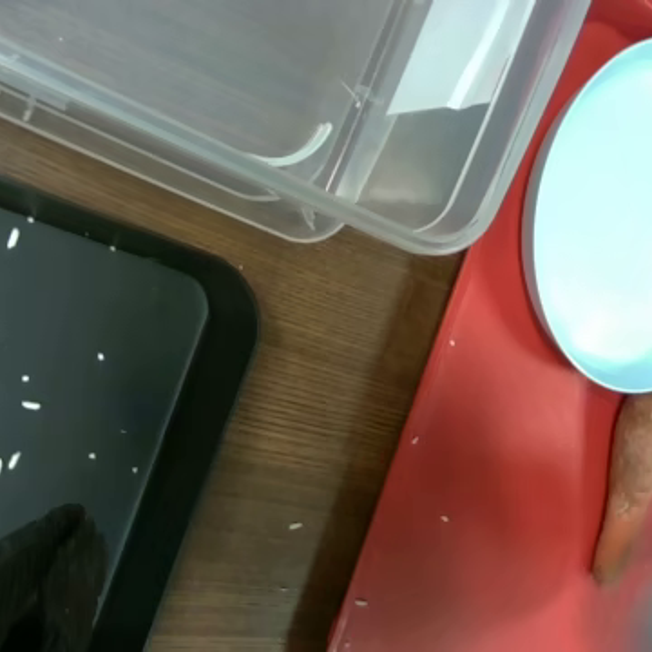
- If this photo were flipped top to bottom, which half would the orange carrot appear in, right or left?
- Right
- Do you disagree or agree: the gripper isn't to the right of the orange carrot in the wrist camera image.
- Agree
